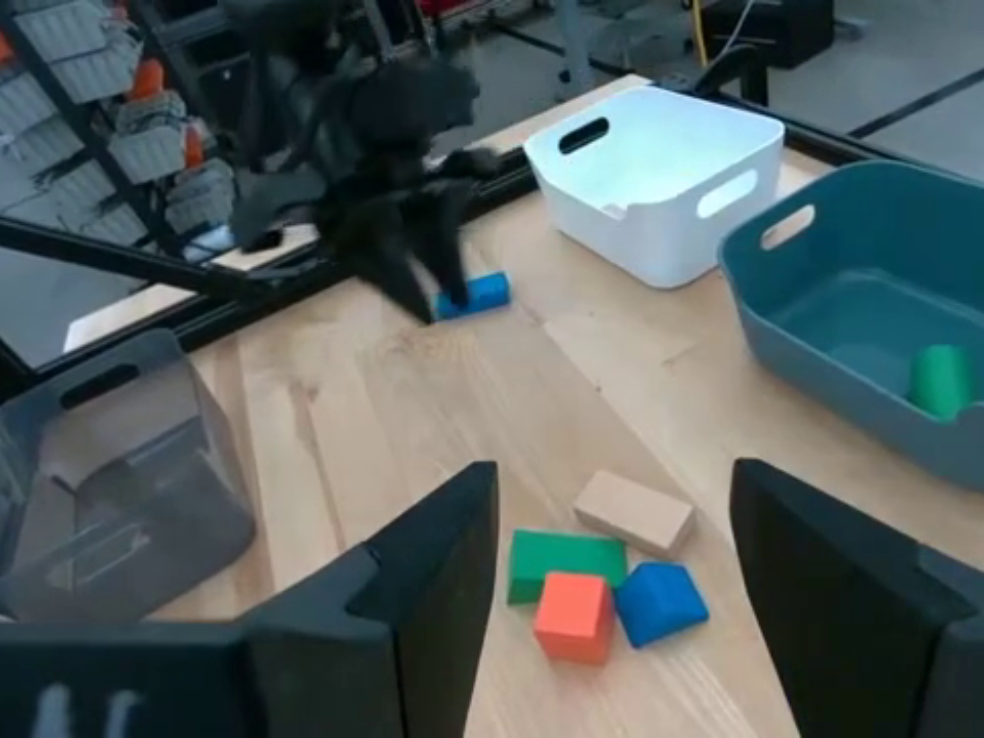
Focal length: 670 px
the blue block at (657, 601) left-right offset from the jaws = Right 3.9cm.
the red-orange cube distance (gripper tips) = 21.4cm.
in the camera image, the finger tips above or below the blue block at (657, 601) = Above.
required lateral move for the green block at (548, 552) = Left.
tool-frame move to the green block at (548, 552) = Left 1.1cm, down 15.2cm, forward 19.3cm.
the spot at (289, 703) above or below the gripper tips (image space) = Below.
